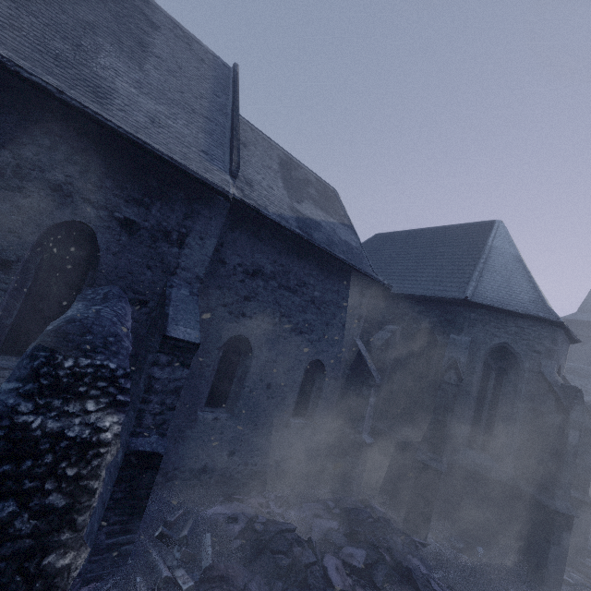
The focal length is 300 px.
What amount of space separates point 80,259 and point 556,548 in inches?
521

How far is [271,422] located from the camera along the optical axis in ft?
27.9

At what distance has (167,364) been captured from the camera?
5.21 meters

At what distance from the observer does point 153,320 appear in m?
5.88

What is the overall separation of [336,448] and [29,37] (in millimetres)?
11938

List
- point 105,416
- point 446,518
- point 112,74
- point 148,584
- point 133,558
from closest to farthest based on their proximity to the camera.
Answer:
point 105,416
point 148,584
point 133,558
point 112,74
point 446,518

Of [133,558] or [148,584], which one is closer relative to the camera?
[148,584]

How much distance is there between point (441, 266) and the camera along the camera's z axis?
40.7 feet

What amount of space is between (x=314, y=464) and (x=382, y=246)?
11748mm

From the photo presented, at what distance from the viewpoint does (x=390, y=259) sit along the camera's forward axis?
15062mm

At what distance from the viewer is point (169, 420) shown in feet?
17.5

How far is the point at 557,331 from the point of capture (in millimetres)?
9648

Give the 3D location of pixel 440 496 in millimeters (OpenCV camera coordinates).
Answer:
(4430, 6117, 9000)

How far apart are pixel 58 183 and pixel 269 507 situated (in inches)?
345

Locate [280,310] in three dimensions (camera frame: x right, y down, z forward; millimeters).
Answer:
(-433, 433, 8406)

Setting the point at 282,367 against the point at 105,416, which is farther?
the point at 282,367

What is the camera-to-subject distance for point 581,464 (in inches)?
401

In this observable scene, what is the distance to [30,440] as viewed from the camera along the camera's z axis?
2182mm

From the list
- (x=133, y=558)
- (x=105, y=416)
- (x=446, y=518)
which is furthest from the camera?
(x=446, y=518)

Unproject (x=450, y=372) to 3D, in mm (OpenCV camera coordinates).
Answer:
(4601, 2293, 8789)

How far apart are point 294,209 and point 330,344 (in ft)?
14.7

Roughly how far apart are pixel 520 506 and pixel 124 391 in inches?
441

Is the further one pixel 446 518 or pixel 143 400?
pixel 446 518
